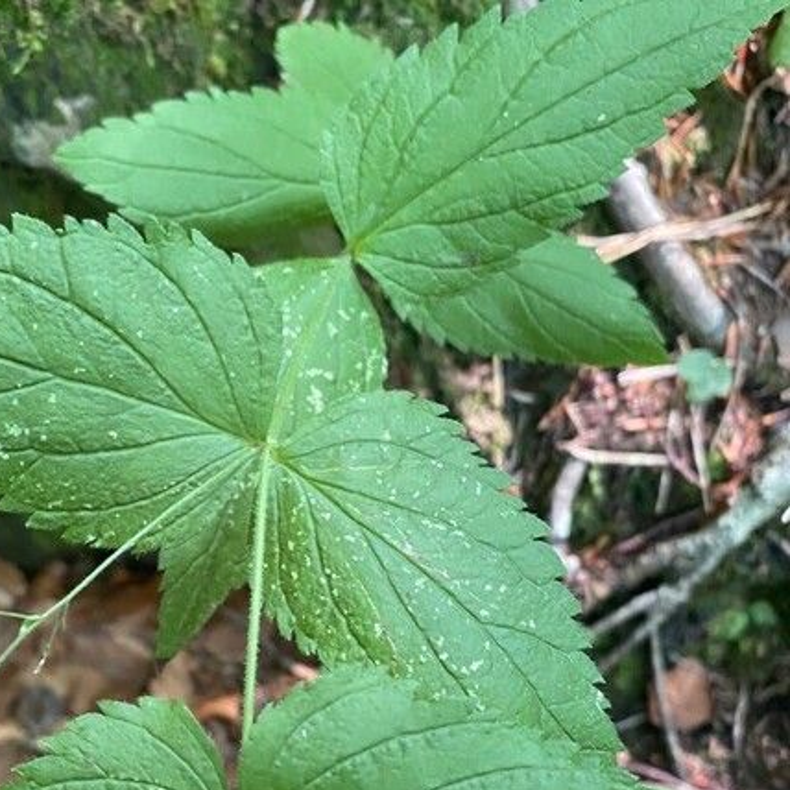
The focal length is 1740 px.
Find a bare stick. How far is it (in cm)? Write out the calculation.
Pixel: (670, 261)
Edge pixels: (621, 176), (722, 349)
Apparent size = sqrt((722 - 621)**2 + (349 - 176)**2) = 200 px
True size ~ 5.2 cm
Distance = focal length * true size / apparent size = 1740 * 5.2 / 200 = 45.2 cm
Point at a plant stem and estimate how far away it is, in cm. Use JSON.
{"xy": [246, 733], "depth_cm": 31.7}
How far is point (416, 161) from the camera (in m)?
0.349
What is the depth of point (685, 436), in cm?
47.4
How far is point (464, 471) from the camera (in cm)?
33.5
